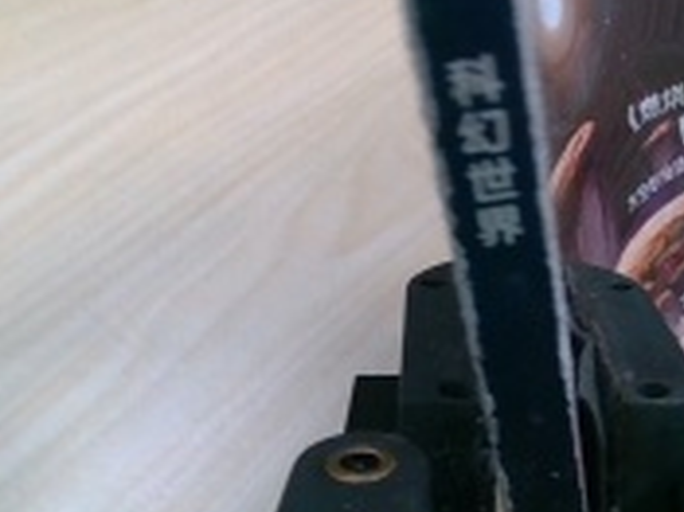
Q1. distance from camera to the spot at [330, 91]? Use cm. No need to be exact.
A1. about 37 cm

Q2. If I drew a straight line from the spot at [48, 443] to the spot at [213, 474], how long would it be? Use cm. No need to be exact.
A2. about 5 cm

Q3. For the spot at [213, 474] and the spot at [404, 447], how much farther from the camera is the first? Use cm. No need to be exact.
A3. about 17 cm

Q4. Distance of the spot at [330, 91] relative to the spot at [662, 463]? Use cm. No need to be exact.
A4. about 31 cm

Q5. Which one's nearer, the spot at [662, 463] or the spot at [48, 443]?
A5. the spot at [662, 463]

